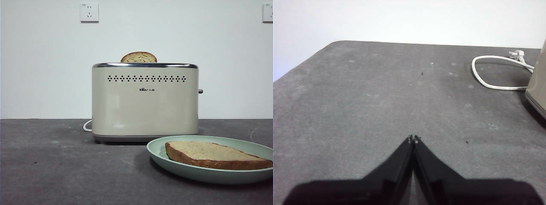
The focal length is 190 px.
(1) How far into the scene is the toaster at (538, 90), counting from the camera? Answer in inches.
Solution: The camera is 13.9in from the toaster at (538, 90).
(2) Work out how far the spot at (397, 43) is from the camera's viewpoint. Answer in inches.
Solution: It's 29.5in away.
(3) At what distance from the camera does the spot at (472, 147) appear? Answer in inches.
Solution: That's 11.7in.
